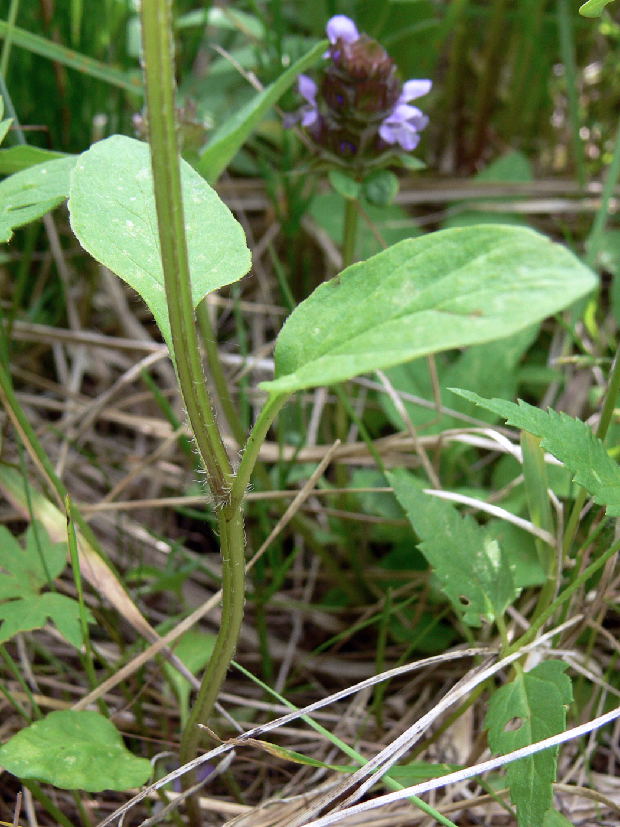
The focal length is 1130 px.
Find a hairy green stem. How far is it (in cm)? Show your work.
Location: (192, 365)
Edges: (152, 0), (198, 822)
Span in pixels = √((198 − 152)² + (822 − 0)²) = 823 px
True span ≈ 10.2 cm
Depth = focal length × true span / span in pixels = 1130 × 10.2 / 823 = 14.0 cm
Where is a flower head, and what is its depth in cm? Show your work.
Location: (359, 100)
Edges: (328, 24), (384, 161)
Span in pixels = √((384 − 328)² + (161 − 24)²) = 148 px
True span ≈ 3.0 cm
Depth = focal length × true span / span in pixels = 1130 × 3.0 / 148 = 22.9 cm
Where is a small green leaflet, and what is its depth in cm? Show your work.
Location: (425, 303)
Edges: (276, 351), (574, 256)
Span in pixels = √((574 − 276)² + (351 − 256)²) = 313 px
True span ≈ 3.7 cm
Depth = focal length × true span / span in pixels = 1130 × 3.7 / 313 = 13.4 cm
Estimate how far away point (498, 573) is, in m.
0.180
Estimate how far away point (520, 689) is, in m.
0.169
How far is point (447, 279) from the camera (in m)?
0.133
